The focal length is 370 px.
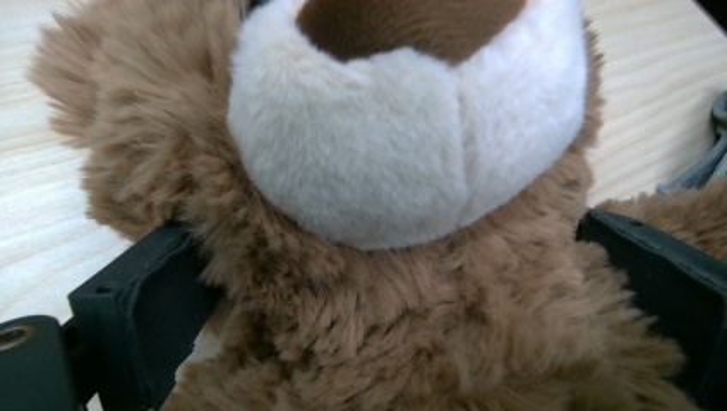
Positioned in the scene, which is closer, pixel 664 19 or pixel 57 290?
pixel 57 290

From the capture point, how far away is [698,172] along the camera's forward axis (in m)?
0.197

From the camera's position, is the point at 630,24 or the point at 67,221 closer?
the point at 67,221

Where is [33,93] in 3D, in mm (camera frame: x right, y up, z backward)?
(-136, 46, -152)

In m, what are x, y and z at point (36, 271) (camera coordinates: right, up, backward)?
(-0.113, -0.023, -0.128)

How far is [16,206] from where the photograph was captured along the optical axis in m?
0.134

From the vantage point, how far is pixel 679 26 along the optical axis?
26.8 centimetres

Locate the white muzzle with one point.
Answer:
[403,136]

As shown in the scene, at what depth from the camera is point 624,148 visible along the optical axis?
20.9cm

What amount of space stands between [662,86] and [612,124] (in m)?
0.060

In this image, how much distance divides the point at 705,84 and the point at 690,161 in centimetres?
7.4

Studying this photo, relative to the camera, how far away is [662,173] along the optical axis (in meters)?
0.207

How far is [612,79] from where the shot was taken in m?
0.230

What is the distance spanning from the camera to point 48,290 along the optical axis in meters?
0.127

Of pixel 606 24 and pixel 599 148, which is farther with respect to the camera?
pixel 606 24

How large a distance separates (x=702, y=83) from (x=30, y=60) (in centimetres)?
37.9

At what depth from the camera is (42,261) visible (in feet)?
0.425
